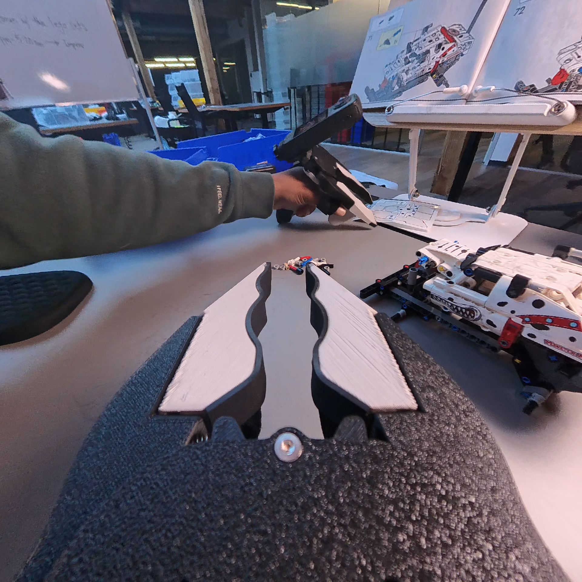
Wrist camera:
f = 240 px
Operator: Find the real distance, not the image one, between the spot at (426, 197) and the spot at (437, 274).
[A] 201 millimeters
[B] 348 millimeters
Robot: [B] 348 millimeters
Operator: Find the real distance, not the image one, between the spot at (51, 389) and the spot at (384, 7).
[A] 5009 millimeters
[B] 7811 millimeters
[C] 12181 millimeters
Robot: [A] 5009 millimeters
Operator: Find the real distance, not the image one, between the spot at (49, 25) and the spot at (545, 426).
[A] 2837 millimeters
[B] 5795 millimeters
Robot: [A] 2837 millimeters
Operator: What is the distance between the camera and the spot at (545, 426)?
[A] 642 millimeters
[B] 173 millimeters
[C] 333 millimeters
Robot: [B] 173 millimeters
Operator: Say whether the spot at (426, 197) is located less than 800 millimeters from the camera that shot this.
[A] Yes
[B] No
Robot: [A] Yes
